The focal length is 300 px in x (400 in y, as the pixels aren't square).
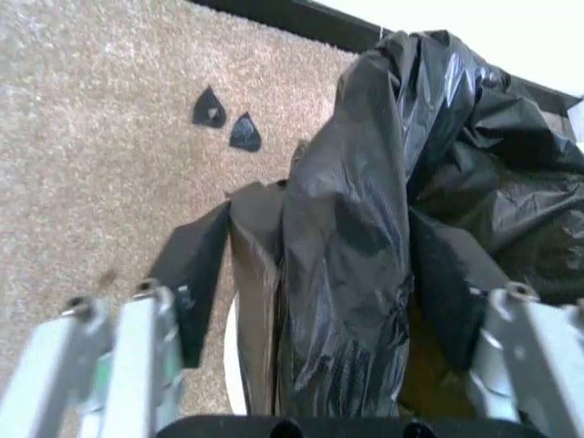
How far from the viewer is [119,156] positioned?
34.7 cm

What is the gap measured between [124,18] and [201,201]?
0.688 feet

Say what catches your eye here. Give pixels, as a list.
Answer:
- bag (356, 237)

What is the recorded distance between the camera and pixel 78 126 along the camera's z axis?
1.102ft

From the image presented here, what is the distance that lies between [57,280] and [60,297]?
0.046 feet

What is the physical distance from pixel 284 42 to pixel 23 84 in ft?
1.13

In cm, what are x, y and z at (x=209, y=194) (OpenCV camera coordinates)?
(-10.3, -2.4, 37.9)

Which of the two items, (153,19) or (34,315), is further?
(153,19)

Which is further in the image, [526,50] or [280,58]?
[526,50]

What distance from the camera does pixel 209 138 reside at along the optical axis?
39.8 centimetres

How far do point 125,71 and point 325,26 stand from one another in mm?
316

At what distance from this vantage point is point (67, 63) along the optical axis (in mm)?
347

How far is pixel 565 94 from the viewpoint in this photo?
0.77 meters

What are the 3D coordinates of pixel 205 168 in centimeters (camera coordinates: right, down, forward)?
(-11.0, -5.0, 38.6)

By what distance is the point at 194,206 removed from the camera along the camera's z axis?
0.37 metres

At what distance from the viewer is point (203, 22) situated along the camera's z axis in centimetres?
43.4

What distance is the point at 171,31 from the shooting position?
40.9 cm

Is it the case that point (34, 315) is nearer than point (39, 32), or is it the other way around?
point (34, 315)
